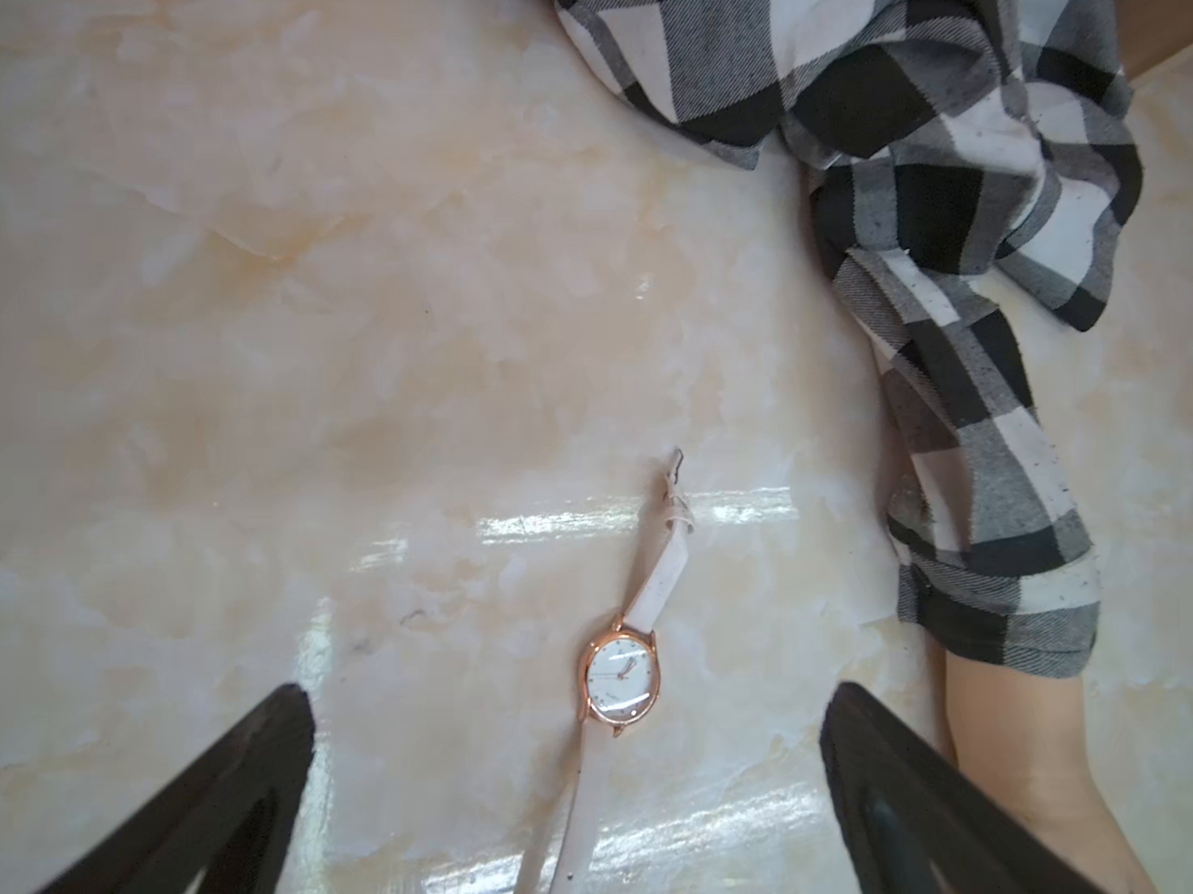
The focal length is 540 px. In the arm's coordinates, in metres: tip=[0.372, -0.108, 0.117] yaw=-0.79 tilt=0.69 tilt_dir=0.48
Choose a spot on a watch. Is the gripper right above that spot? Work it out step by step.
Watch: at (617, 665)
Spot straight below the gripper: (509, 610)
Gap right in the picture: about 0.041 m
Gap up in the picture: about -0.020 m
Picture right, in the arm's axes = (cos(yaw), sin(yaw)) = (cos(-0.79), sin(-0.79)) = (0.704, -0.710)
Picture up, in the arm's axes = (-sin(yaw), cos(yaw)) = (0.710, 0.704)
Move = gap right * picture right + gap up * picture up = 0.041 * (0.704, -0.710) + (-0.020) * (0.710, 0.704) = (0.015, -0.043) m
Goal = tip + move = (0.372, -0.108) + (0.015, -0.043) = (0.387, -0.151) m
Length of the move = sqrt(0.015^2 + (-0.043)^2) = 0.046 m
Lined up (within 0.02 m)? 0.046 >= 0.02, so no
